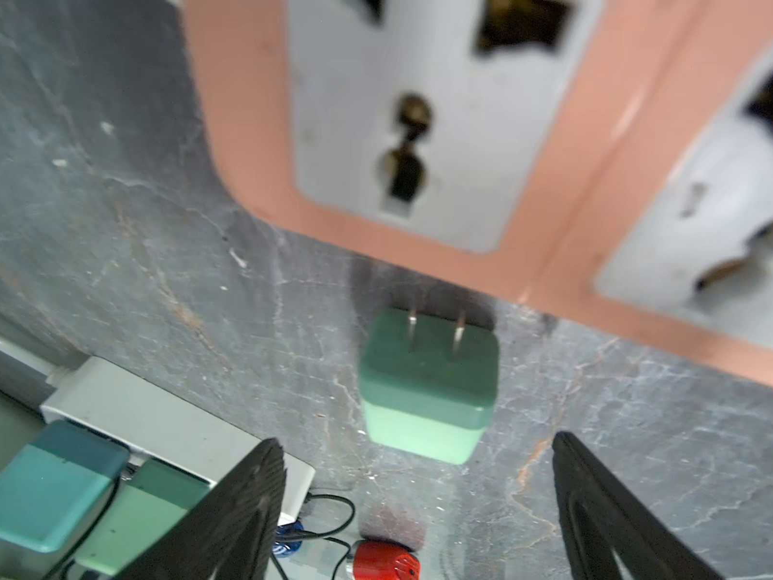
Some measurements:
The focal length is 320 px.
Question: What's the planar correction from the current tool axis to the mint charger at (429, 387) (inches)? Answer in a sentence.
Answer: In the gripper's frame, pointing the fingers straight at the mint charger at (429, 387) calls for a shift of 0.1 inches to the right and 0.8 inches up.

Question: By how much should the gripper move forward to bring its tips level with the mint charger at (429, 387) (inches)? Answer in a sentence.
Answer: The forward offset of the mint charger at (429, 387) from the gripper's fingertips along the gripper's axis is 0.3 inches.

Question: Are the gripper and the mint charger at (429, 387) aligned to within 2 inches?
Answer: Yes

